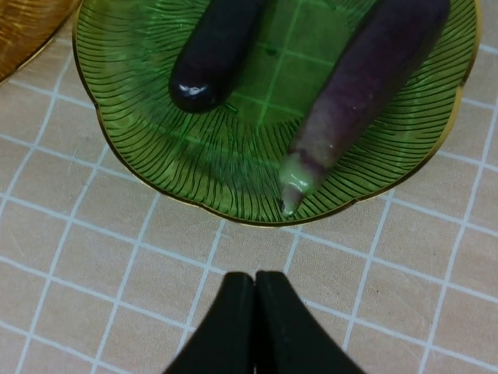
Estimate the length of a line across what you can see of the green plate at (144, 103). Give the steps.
Real size: about 23.4 cm
Opposite edges: (88, 92), (461, 92)
Apparent size = 461 - 88 = 373 px
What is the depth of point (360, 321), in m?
0.336
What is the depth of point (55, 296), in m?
0.353
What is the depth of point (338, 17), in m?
0.371
